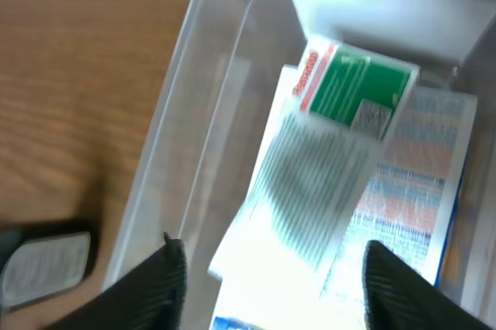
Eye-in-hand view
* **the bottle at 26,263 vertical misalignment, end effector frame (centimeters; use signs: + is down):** 6.8
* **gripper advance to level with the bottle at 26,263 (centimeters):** 7.0
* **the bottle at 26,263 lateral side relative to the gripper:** left
